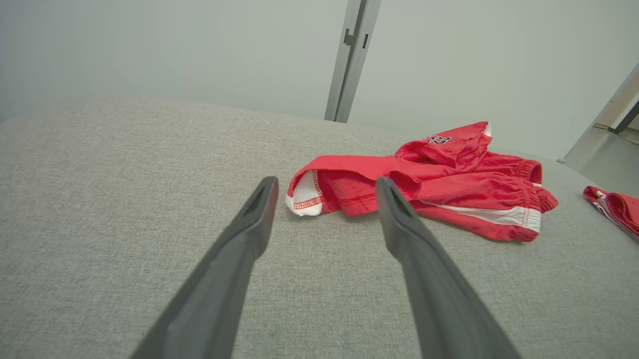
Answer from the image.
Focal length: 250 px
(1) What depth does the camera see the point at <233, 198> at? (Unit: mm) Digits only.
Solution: 236
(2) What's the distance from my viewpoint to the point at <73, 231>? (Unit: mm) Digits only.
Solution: 181
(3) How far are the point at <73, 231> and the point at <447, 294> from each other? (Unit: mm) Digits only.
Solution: 256
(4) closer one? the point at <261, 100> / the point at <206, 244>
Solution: point at <206, 244>
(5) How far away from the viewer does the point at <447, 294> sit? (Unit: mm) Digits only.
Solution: 60
